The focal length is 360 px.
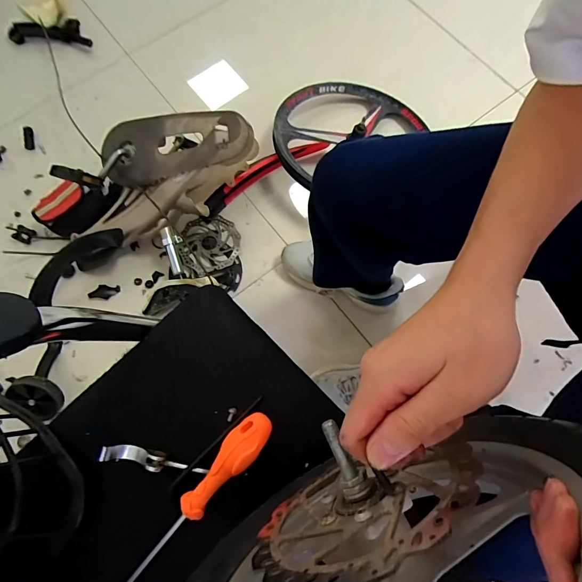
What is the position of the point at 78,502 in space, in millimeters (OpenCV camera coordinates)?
(-193, 191, 327)

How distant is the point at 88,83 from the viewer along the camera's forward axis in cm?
111.1

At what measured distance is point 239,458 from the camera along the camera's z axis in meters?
0.31

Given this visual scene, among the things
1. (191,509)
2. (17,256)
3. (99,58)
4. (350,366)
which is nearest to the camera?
(191,509)

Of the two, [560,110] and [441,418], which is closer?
[441,418]

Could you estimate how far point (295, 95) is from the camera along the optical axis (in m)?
0.90

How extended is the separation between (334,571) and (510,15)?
2.11 m

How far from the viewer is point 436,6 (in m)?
1.39

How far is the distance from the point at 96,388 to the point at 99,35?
122.0 centimetres

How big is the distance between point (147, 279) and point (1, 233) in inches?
14.56

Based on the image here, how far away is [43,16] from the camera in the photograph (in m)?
1.02

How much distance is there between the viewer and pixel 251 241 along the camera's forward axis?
90.3 cm

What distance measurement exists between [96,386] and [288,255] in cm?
52.5

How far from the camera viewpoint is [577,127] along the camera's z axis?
0.795 ft

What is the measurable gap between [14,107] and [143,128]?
45.8 cm

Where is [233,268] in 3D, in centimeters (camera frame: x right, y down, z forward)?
(-13.8, -5.4, 86.9)

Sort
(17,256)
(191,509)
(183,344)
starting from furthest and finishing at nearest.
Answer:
1. (17,256)
2. (183,344)
3. (191,509)

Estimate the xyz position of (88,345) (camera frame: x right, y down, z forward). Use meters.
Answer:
(-0.466, 0.125, 0.829)

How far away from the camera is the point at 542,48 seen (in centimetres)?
24.5

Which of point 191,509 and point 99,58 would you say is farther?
point 99,58

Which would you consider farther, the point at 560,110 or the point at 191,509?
the point at 191,509

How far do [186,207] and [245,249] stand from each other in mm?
176

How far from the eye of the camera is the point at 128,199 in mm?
802
